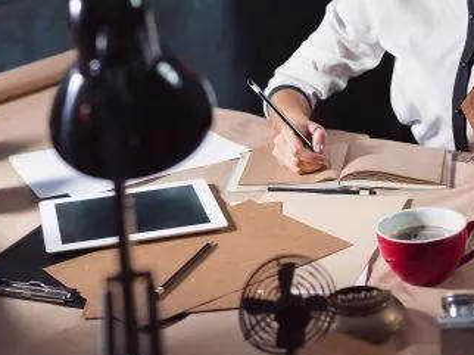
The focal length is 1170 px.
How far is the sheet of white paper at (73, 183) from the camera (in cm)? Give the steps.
Edge pixels: (16, 173), (247, 150)
Physical size across the line of sight ≈ 31.4 cm
Size in the image = √((247 - 16)² + (173 - 150)²) = 232 px
Depth = focal length · physical size / size in the image = 1170 · 31.4 / 232 = 158.4 cm
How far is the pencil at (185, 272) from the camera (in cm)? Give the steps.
Edge pixels: (157, 296), (215, 242)
Physical size across the line of sight ≈ 8.4 cm
Size in the image = √((215 - 157)² + (296 - 242)²) = 79 px
Depth = focal length · physical size / size in the image = 1170 · 8.4 / 79 = 124.4 cm
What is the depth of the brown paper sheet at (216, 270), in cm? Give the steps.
Edge pixels: (85, 318), (333, 236)
Physical size across the line of sight ≈ 28.5 cm
Size in the image = √((333 - 85)² + (318 - 236)²) = 261 px
Depth = focal length · physical size / size in the image = 1170 · 28.5 / 261 = 127.8 cm
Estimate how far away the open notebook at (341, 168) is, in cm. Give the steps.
Edge pixels: (237, 164), (452, 163)
Physical size across the line of sight ≈ 27.3 cm
Size in the image = √((452 - 237)² + (164 - 163)²) = 215 px
Depth = focal length · physical size / size in the image = 1170 · 27.3 / 215 = 148.6 cm
